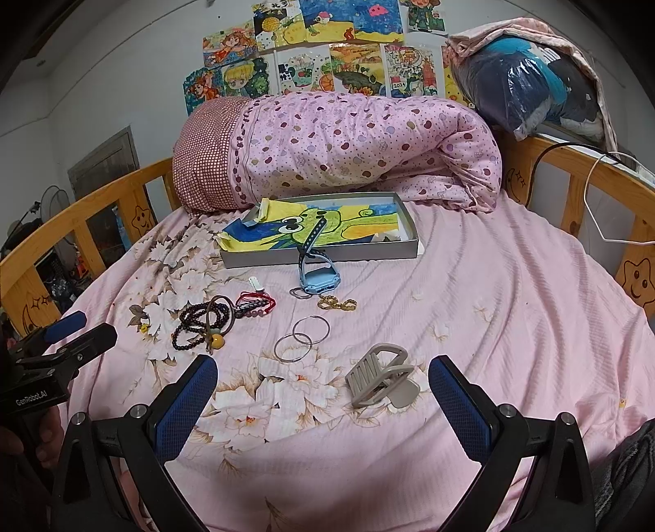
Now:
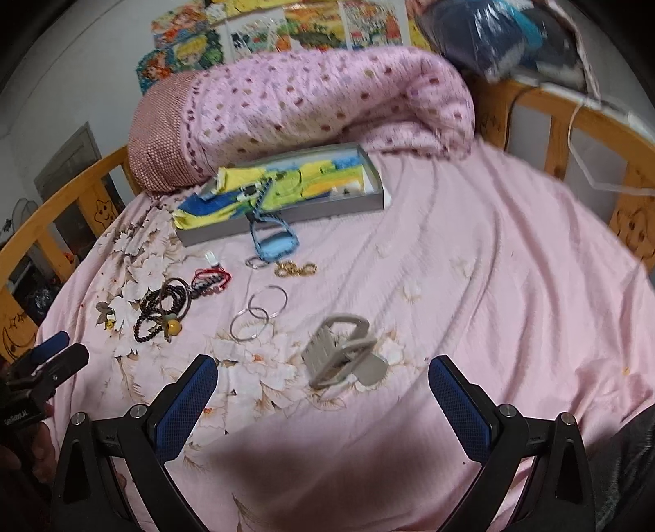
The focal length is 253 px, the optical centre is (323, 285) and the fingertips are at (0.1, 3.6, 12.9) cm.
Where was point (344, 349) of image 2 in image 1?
[388, 372]
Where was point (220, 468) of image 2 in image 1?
[256, 472]
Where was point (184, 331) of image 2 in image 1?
[227, 346]
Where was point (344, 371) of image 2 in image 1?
[380, 394]
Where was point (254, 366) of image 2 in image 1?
[298, 384]
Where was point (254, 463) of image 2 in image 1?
[289, 469]
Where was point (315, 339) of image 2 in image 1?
[361, 363]
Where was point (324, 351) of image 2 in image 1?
[370, 373]
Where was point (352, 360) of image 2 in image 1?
[388, 385]
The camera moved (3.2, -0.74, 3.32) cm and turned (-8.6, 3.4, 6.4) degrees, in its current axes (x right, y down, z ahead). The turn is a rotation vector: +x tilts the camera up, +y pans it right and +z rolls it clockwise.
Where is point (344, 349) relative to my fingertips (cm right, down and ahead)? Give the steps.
Match in image 1: (388, 372)
Lens distortion: too large to triangulate
Depth ≈ 16.3 cm
Right of the camera = (x - centre x) · depth / focal length = (344 - 323) · 16.3 / 253 = 1.4 cm
Down from the camera = (y - centre y) · depth / focal length = (349 - 285) · 16.3 / 253 = 4.1 cm
From the fingertips = (right, down, depth) - fingertips = (1.4, 4.1, 16.3) - (0.1, 3.6, 12.9) = (1.3, 0.5, 3.4) cm
If I closed now, would that point be between the fingertips? no
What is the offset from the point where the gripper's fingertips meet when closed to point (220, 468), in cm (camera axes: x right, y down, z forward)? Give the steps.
Match in image 1: (256, 472)
Lens distortion: too large to triangulate
Depth ≈ 14.7 cm
Right of the camera ≈ -8.1 cm
Down from the camera ≈ 14.4 cm
From the fingertips = (right, down, depth) - fingertips = (-8.1, 14.4, 14.7) - (0.1, 3.6, 12.9) = (-8.2, 10.8, 1.8) cm
If I closed now, would that point be between the fingertips? no
